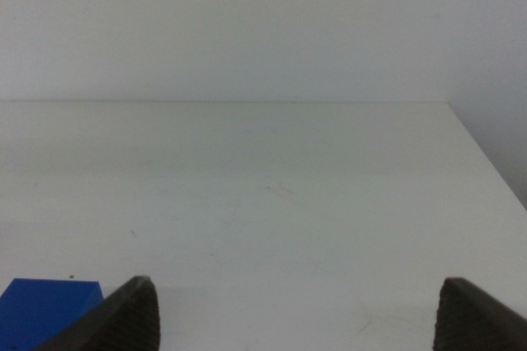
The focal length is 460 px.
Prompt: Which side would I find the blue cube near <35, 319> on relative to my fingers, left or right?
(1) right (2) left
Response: (2)

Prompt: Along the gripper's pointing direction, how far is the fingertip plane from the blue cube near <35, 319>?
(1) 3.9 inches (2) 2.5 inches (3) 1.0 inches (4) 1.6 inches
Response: (1)

